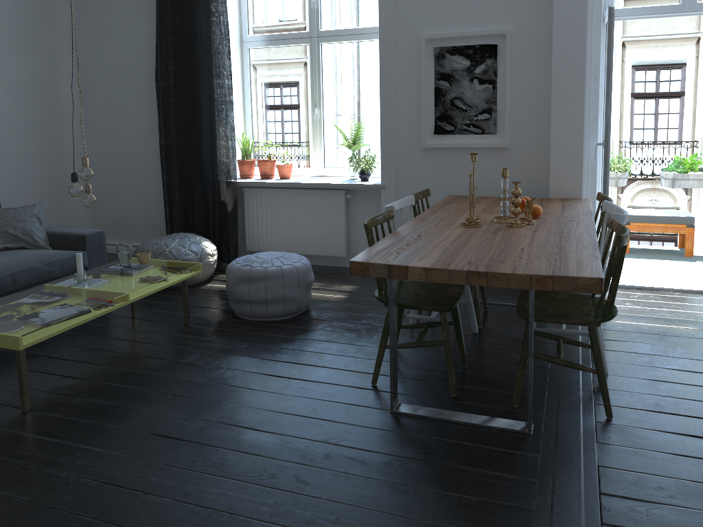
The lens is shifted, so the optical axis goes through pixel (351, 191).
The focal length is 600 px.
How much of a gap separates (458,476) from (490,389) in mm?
762

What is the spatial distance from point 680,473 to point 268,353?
2087 mm

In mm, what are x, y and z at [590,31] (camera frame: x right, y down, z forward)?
(1719, -1152, 4344)

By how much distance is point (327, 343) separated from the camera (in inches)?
141

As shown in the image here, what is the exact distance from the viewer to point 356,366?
3.26 metres

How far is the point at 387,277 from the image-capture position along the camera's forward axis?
2.56 metres

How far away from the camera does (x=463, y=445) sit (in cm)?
245

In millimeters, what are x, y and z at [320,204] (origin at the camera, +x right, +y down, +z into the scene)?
(-268, 117, 5304)

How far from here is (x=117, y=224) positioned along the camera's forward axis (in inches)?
240

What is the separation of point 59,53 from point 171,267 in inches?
233

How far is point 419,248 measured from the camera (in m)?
2.83

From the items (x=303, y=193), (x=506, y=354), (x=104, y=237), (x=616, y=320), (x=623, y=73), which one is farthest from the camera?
(x=623, y=73)

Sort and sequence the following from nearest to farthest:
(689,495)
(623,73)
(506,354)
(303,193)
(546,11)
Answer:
(689,495), (506,354), (546,11), (303,193), (623,73)

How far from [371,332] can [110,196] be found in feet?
11.6

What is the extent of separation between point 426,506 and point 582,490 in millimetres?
565

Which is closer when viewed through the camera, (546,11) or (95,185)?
(546,11)

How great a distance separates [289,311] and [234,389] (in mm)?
1048

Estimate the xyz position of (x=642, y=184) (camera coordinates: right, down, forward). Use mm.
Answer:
(5732, -142, 11919)

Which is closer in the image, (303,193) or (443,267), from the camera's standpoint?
(443,267)

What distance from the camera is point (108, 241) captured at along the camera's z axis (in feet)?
20.2

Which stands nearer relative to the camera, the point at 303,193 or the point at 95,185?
the point at 303,193

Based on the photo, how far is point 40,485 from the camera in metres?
2.24

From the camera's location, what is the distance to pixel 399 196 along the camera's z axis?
5.02 metres
